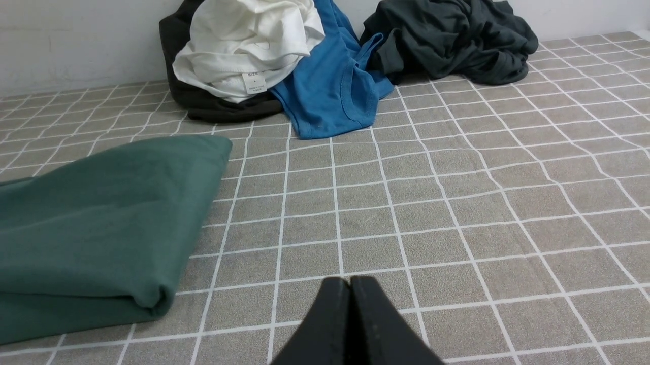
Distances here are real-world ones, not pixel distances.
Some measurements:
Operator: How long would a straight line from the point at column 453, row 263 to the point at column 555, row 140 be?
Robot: Estimated: 0.219m.
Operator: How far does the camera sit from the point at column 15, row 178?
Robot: Depth: 0.513m.
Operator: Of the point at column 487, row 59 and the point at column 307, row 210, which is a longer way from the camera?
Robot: The point at column 487, row 59 is more distant.
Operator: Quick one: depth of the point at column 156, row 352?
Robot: Around 0.295m.
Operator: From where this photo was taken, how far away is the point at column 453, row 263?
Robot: The point at column 453, row 263 sits about 0.339m away.
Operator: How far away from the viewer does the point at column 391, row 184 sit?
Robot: Its depth is about 0.433m.
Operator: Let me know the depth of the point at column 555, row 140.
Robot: It's roughly 0.471m from the lens.
